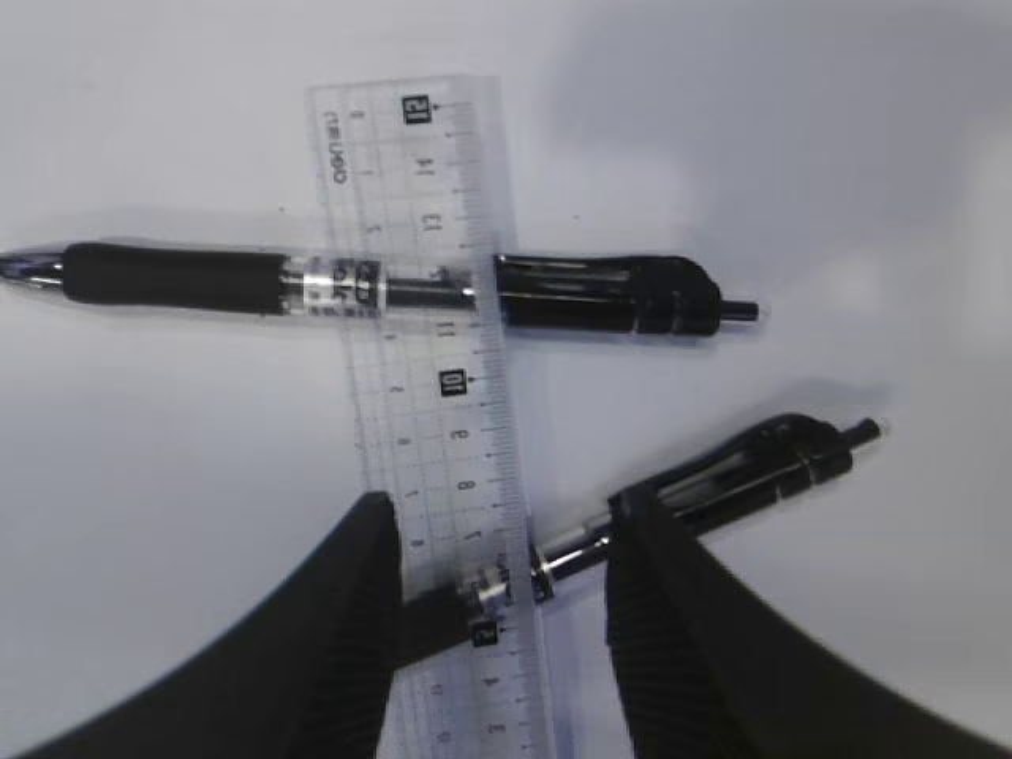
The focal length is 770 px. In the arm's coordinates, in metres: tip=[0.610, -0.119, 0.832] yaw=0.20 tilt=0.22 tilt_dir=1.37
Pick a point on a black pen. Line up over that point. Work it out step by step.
Black pen: at (623, 293)
Going straight down, the gripper lands at: (481, 434)
Offset right in the image ≈ 0.027 m
Offset up in the image ≈ 0.029 m
Image right, in the arm's axes = (cos(yaw), sin(yaw)) = (cos(0.20), sin(0.20)) = (0.980, 0.199)
Image up, in the arm's axes = (-sin(yaw), cos(yaw)) = (-0.199, 0.980)
Move = offset right · image right + offset up · image up = 0.027 · (0.980, 0.199) + 0.029 · (-0.199, 0.980) = (0.021, 0.034) m
Goal = tip + move = (0.610, -0.119) + (0.021, 0.034) = (0.631, -0.085) m
Distance to move = √(0.021² + 0.034²) = 0.040 m
Lined up to begin with (within 0.02 m)? 0.040 ≥ 0.02, so no
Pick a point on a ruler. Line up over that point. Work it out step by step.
Ruler: at (399, 146)
Going straight down, the gripper lands at: (481, 434)
Offset right in the image ≈ -0.015 m
Offset up in the image ≈ 0.057 m
Image right, in the arm's axes = (cos(yaw), sin(yaw)) = (cos(0.20), sin(0.20)) = (0.980, 0.199)
Image up, in the arm's axes = (-sin(yaw), cos(yaw)) = (-0.199, 0.980)
Move = offset right · image right + offset up · image up = -0.015 · (0.980, 0.199) + 0.057 · (-0.199, 0.980) = (-0.026, 0.053) m
Goal = tip + move = (0.610, -0.119) + (-0.026, 0.053) = (0.584, -0.066) m
Distance to move = √((-0.026)² + 0.053²) = 0.059 m
Lined up to begin with (within 0.02 m)? 0.059 ≥ 0.02, so no
